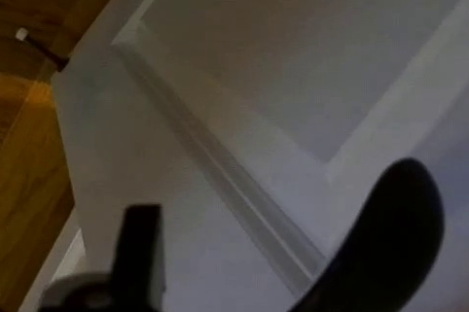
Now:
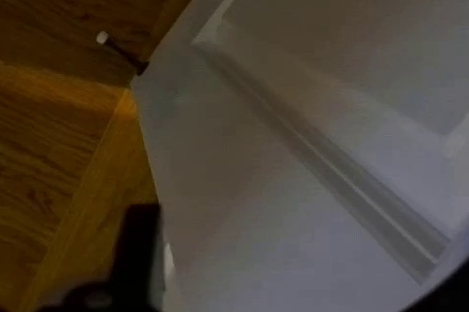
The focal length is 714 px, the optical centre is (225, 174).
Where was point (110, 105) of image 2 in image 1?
[20, 94]
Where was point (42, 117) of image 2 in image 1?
out of view
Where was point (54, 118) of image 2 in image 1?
out of view
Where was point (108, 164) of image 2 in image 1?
[18, 153]
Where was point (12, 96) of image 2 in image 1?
out of view
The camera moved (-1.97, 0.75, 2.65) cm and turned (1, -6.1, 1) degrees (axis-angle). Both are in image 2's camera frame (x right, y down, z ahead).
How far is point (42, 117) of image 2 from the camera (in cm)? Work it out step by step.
Same point in image 1: out of view, so can't triangulate
Depth ≈ 104.9 cm
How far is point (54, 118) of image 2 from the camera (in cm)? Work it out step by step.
Same point in image 1: out of view, so can't triangulate
Depth ≈ 105.3 cm
